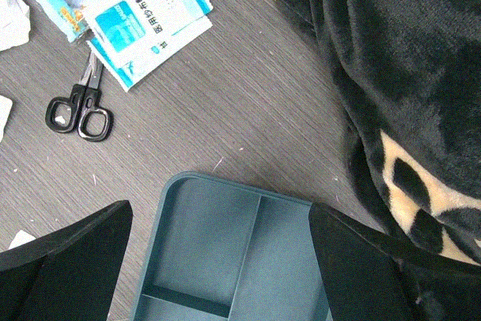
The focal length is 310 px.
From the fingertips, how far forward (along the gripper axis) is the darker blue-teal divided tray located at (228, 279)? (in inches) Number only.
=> 0.8
